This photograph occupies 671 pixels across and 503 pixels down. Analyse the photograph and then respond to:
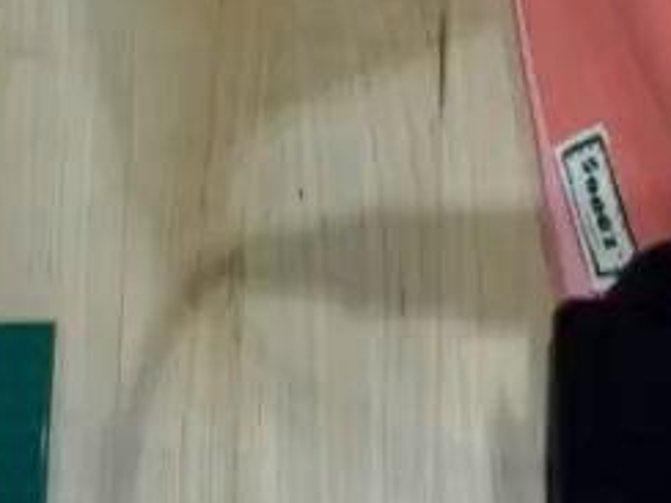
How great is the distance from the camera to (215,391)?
0.295 m

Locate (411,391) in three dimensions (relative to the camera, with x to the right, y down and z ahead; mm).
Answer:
(21, 39, 281)

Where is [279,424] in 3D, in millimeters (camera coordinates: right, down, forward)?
(-14, 48, 289)

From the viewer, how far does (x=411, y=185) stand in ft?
0.938

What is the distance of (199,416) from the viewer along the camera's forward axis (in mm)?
295

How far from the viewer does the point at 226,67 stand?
0.993 ft

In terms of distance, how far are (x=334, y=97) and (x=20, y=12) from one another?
0.329 ft

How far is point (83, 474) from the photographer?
0.302 meters

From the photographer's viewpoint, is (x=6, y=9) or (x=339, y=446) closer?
(x=339, y=446)

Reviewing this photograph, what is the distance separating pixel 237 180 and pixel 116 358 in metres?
0.060

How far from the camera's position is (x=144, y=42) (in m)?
0.310

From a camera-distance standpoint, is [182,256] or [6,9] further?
[6,9]

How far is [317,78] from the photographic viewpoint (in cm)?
29.6

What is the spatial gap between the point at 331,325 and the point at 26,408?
0.089 meters

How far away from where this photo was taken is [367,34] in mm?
293

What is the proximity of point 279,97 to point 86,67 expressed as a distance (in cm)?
5.9

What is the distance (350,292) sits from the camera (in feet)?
0.943

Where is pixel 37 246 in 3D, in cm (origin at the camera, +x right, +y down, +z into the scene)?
(-8.4, -0.2, 31.2)

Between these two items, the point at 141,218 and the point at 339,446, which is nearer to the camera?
the point at 339,446

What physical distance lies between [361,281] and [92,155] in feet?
0.291

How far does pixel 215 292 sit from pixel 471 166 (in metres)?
0.081
